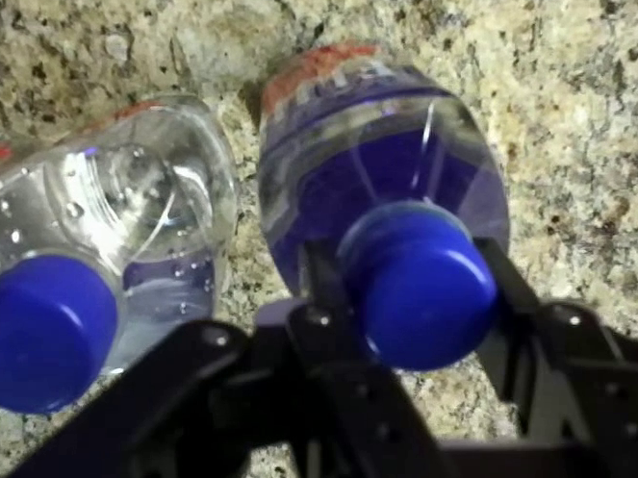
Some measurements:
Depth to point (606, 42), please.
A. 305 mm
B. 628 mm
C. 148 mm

A. 305 mm

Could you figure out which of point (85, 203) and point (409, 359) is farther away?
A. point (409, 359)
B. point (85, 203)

B. point (85, 203)

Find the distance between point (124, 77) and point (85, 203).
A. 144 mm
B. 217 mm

A. 144 mm

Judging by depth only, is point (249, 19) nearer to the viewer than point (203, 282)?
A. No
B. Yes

A. No

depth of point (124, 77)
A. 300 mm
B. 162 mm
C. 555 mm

A. 300 mm

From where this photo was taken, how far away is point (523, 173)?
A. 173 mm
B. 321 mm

B. 321 mm

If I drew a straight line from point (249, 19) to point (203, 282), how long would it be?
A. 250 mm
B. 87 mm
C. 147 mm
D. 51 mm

C. 147 mm

